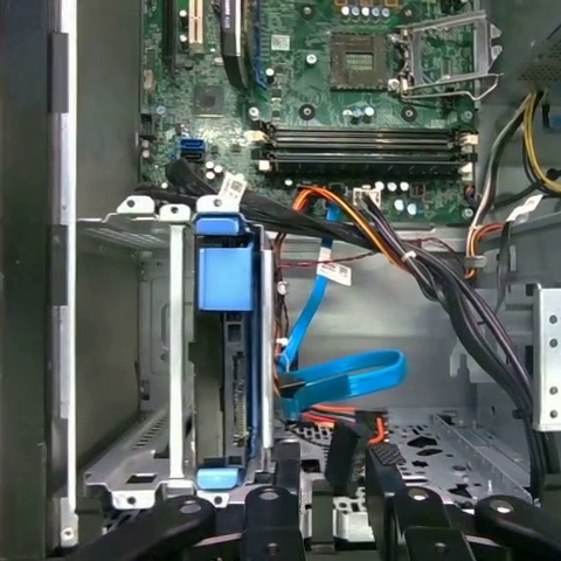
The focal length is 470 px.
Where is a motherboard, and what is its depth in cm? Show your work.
Location: (289, 94)
Endpoints: (142, 106), (476, 112)
Size in pixels = sqrt((476 - 142)^2 + (112 - 106)^2) = 334 px
True size: about 24.4 cm
Distance = focal length * true size / size in pixels = 470 * 24.4 / 334 = 34.3 cm
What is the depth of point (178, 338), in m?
0.20
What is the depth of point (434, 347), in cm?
35.9
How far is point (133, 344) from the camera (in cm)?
32.9
